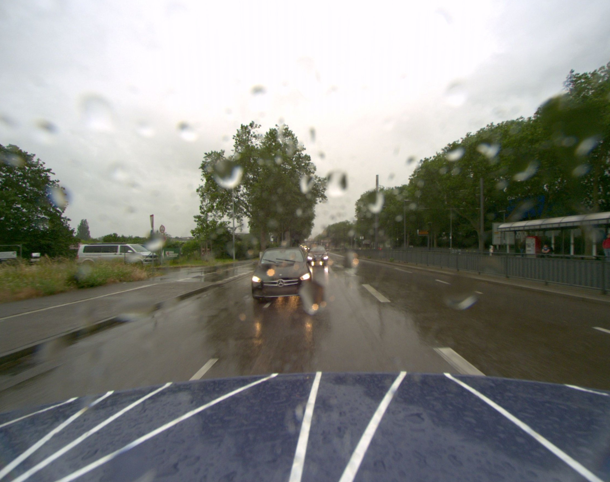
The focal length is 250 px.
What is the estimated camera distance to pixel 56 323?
5.77 m

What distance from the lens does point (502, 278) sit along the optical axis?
8.75 metres

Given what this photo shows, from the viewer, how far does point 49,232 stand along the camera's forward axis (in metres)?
34.1

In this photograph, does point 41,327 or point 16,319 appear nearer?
point 41,327

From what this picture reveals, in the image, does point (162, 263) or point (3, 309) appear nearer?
point (3, 309)

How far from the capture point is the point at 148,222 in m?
13.5

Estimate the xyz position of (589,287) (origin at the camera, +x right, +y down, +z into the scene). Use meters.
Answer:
(7.32, 1.18, 5.93)

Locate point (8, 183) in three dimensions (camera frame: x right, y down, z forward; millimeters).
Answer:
(-34529, -6607, 31607)

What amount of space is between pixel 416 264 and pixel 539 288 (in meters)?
8.35

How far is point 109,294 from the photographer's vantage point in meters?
8.85

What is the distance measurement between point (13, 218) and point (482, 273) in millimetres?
47473

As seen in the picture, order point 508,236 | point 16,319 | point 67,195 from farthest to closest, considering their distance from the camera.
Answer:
point 67,195, point 508,236, point 16,319

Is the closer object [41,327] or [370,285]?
[41,327]

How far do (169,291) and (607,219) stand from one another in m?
23.9

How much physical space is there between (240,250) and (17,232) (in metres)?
24.9

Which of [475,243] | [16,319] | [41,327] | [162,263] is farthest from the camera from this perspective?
[475,243]

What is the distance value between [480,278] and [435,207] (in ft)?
159

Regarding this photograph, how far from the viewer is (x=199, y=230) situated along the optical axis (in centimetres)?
2234

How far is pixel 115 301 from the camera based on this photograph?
25.2 feet

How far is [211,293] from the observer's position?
9.85 metres

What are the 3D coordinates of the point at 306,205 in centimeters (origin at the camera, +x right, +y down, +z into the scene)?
(36, -552, 3908)

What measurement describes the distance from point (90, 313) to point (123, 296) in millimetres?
2078

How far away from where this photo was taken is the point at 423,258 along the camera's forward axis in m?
14.8
